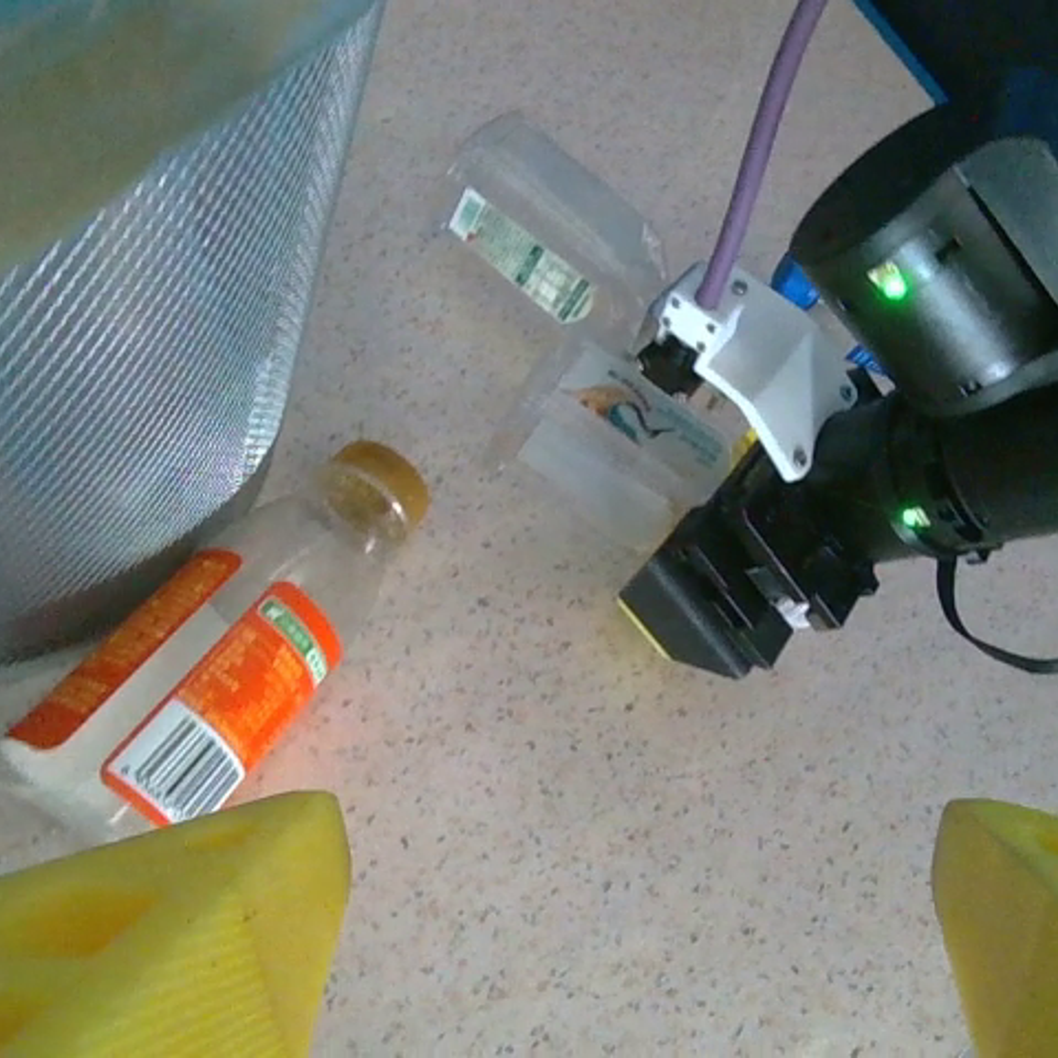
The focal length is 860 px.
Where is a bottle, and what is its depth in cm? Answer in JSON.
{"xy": [168, 715], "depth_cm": 23.0}
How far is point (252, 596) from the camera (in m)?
0.257
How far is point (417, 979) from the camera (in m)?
0.280
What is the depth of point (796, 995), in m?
0.329
